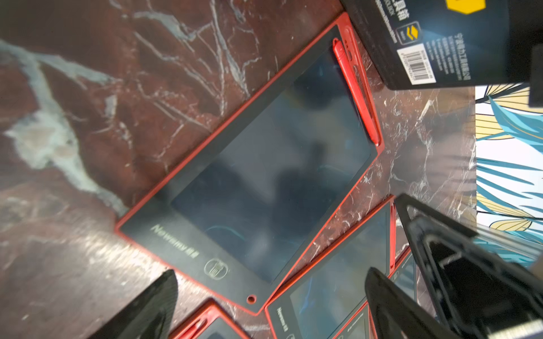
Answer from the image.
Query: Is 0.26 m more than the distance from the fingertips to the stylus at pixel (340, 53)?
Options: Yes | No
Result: Yes
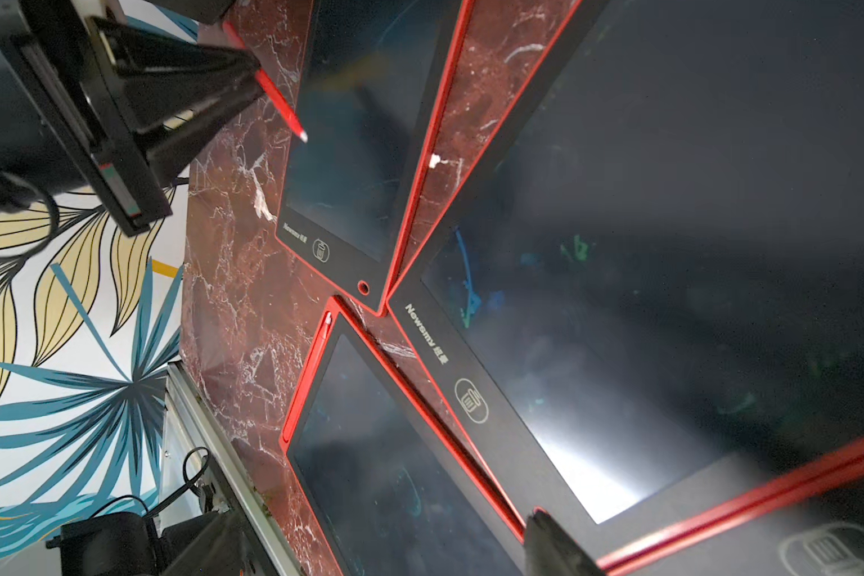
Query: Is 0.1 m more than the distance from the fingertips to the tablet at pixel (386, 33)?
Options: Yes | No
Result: No
